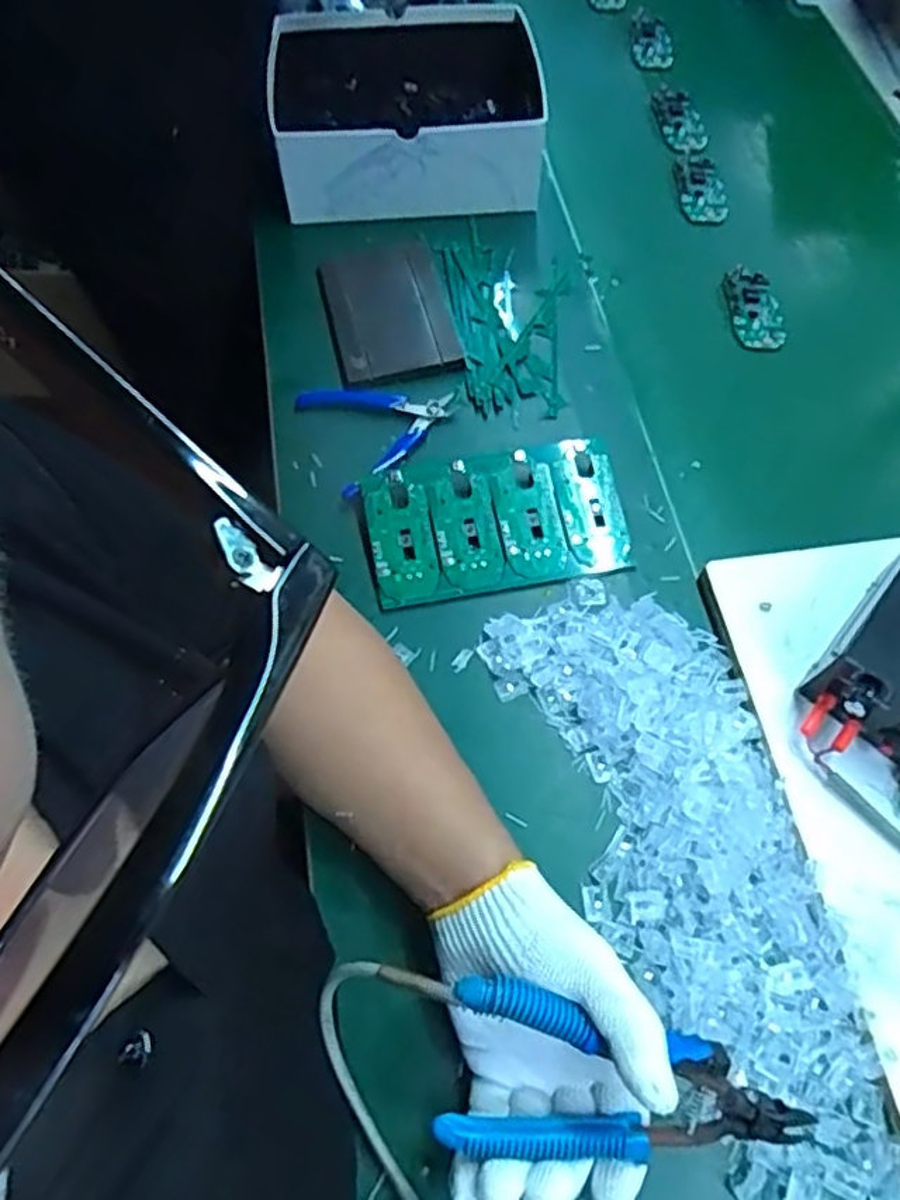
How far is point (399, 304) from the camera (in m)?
0.67
